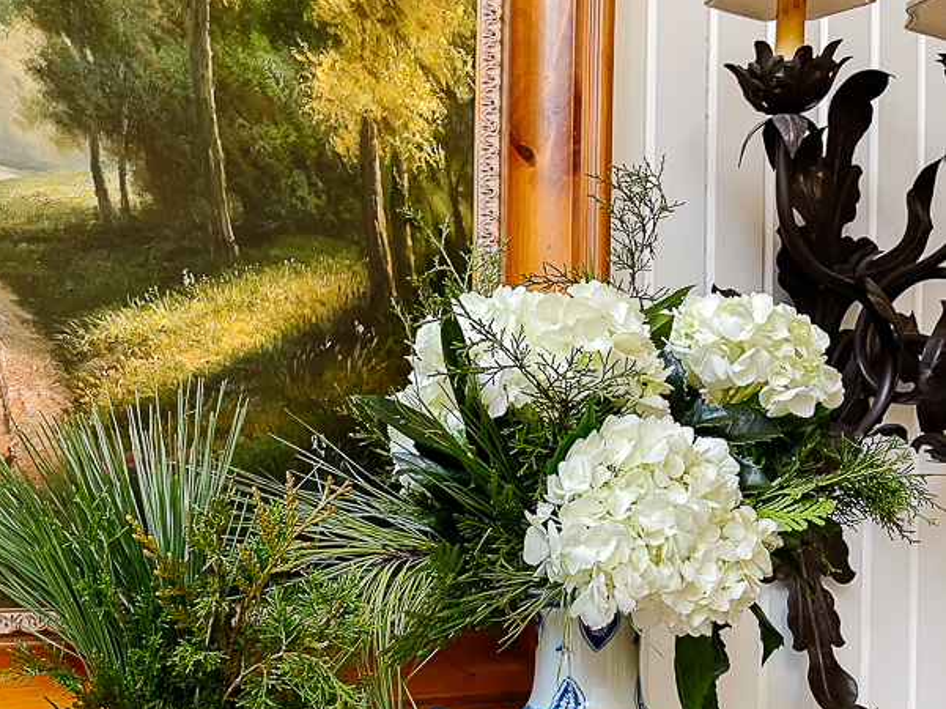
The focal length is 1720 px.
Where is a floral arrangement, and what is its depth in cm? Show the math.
Position in the image: (614, 471)
Opposite edges: (359, 481), (907, 457)
Size in the image = √((907 − 359)² + (481 − 457)²) = 549 px
Actual size ≈ 32.5 cm
Depth = focal length × actual size ÷ size in the image = 1720 × 32.5 ÷ 549 = 101.8 cm
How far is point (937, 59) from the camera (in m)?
1.47
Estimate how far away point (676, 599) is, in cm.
96.7
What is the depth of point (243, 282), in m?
1.12
